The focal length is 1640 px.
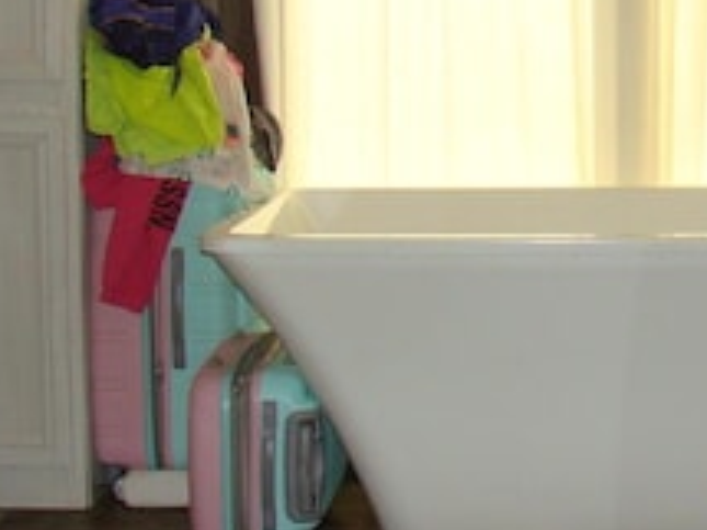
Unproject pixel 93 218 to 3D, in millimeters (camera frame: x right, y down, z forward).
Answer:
(-552, -103, 3659)

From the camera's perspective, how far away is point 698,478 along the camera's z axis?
120 inches

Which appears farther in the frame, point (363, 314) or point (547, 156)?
point (547, 156)

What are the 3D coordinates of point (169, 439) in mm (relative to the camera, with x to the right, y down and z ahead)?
(-390, 373, 3691)

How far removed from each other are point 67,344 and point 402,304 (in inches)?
38.2

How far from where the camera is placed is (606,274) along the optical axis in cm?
291

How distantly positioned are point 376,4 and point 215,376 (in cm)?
113

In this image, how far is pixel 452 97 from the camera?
13.0 ft

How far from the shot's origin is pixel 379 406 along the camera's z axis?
3059 mm

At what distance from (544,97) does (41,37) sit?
117 cm

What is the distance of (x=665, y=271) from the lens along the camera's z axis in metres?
2.89

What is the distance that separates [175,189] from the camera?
11.7ft

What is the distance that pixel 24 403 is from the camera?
145 inches

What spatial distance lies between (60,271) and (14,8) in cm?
57

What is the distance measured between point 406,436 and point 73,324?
0.91 m

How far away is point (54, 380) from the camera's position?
366 centimetres

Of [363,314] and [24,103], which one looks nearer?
[363,314]

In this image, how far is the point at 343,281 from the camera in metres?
2.96

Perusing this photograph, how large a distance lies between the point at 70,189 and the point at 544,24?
1.17 meters

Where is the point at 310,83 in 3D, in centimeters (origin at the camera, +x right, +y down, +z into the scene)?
(-10, -44, 400)

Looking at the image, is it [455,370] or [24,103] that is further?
[24,103]
